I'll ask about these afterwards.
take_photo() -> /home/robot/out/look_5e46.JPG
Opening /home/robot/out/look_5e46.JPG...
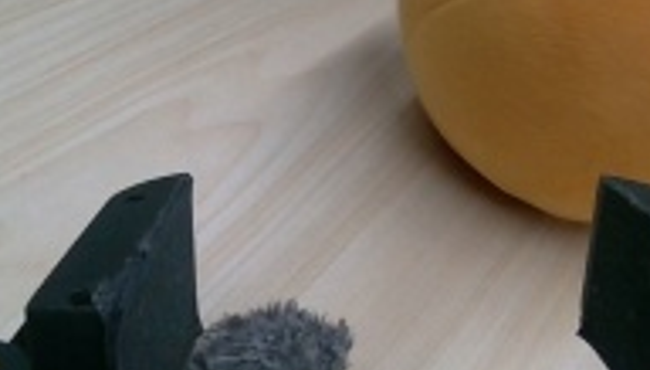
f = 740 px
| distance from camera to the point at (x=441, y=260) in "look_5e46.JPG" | 216 mm. |
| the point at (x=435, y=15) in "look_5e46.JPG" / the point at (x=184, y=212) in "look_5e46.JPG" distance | 132 mm. |
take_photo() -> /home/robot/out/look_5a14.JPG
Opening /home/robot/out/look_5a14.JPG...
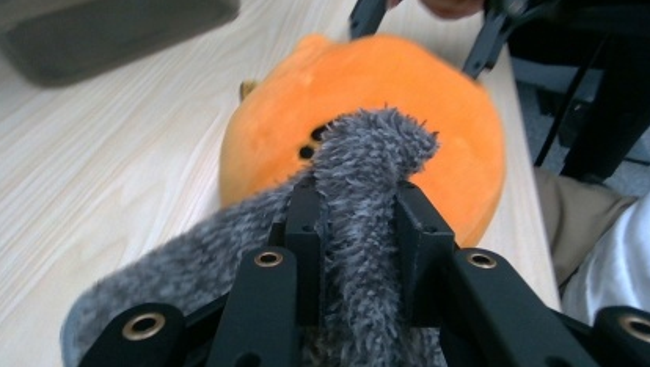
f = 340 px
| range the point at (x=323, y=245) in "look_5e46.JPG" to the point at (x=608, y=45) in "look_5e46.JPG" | 93 mm. |
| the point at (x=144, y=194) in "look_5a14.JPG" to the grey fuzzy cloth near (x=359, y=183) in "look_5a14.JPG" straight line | 162 mm. |
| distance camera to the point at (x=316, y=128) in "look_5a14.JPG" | 128 mm. |
